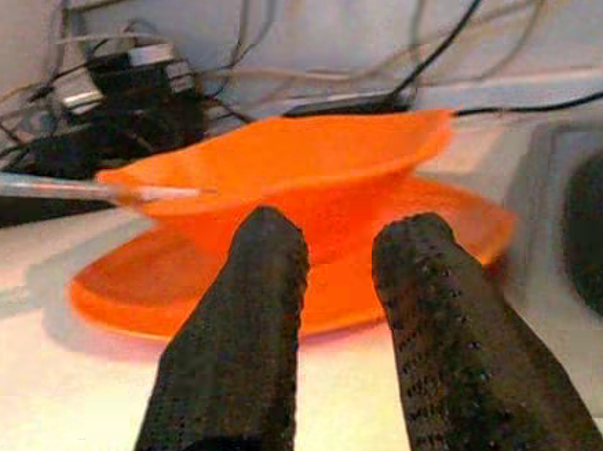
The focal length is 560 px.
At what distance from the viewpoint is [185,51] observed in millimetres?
752

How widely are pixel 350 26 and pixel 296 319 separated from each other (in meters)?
0.60

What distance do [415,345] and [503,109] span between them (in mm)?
542

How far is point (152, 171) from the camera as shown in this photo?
352 mm

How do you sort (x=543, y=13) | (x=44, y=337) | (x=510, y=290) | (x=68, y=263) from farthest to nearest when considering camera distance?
(x=543, y=13)
(x=68, y=263)
(x=44, y=337)
(x=510, y=290)

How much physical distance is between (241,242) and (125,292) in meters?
0.23

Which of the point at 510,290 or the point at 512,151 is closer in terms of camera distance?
the point at 510,290

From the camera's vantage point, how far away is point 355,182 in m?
0.24

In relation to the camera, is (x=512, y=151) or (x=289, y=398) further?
(x=512, y=151)

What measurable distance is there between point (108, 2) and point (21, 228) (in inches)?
16.92

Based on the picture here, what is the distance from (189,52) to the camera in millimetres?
750

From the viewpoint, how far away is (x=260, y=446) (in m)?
0.06

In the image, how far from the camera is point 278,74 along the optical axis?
27.04 inches

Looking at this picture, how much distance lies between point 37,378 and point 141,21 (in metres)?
0.64

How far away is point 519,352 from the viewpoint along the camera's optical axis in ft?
0.22

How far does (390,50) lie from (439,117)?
12.75 inches

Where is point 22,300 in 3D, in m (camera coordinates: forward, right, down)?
(0.352, -0.177, 0.047)

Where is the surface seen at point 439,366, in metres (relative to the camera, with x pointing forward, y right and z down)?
(0.072, 0.018, 0.018)

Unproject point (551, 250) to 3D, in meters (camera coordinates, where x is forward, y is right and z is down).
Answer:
(0.283, 0.128, 0.013)

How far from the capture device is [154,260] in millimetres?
343

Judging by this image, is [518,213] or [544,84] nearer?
[518,213]

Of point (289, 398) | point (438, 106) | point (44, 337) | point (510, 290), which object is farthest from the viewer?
point (438, 106)

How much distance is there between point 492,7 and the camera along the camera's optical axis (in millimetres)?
542
